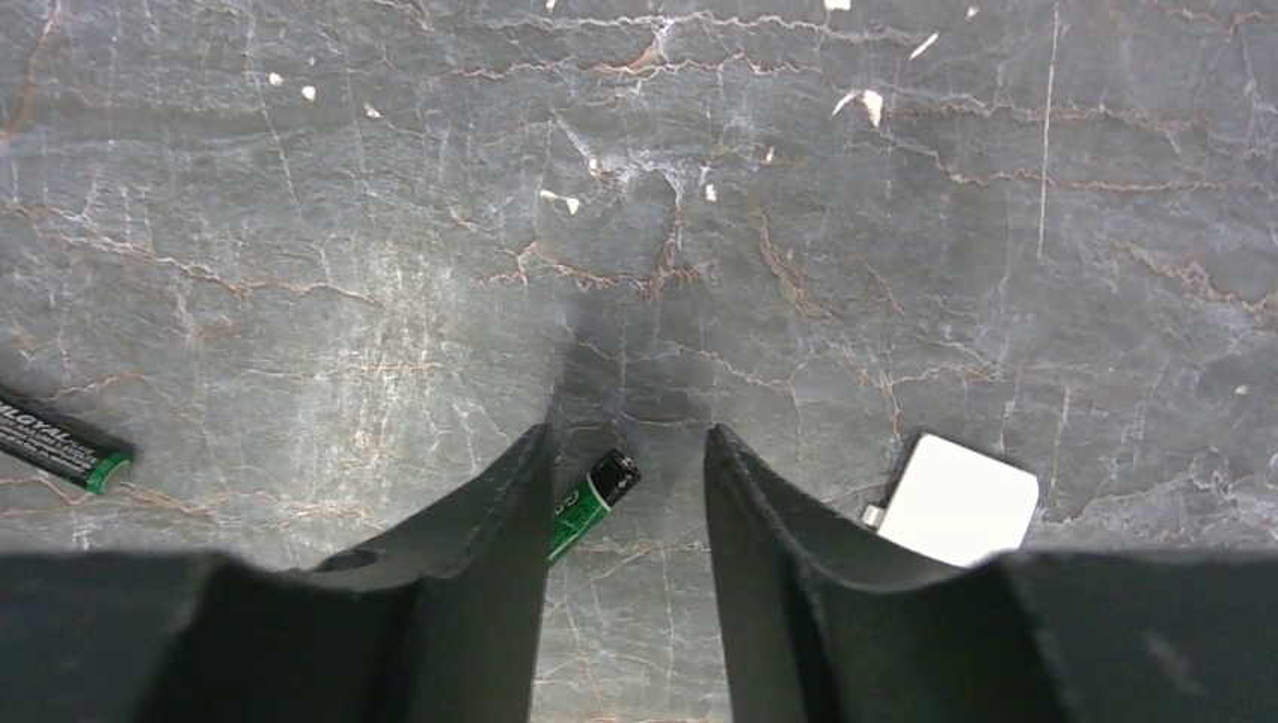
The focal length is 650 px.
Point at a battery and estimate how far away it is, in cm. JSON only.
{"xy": [50, 443], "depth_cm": 14.5}
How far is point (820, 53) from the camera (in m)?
0.145
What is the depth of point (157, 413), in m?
0.146
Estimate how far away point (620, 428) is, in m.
0.155
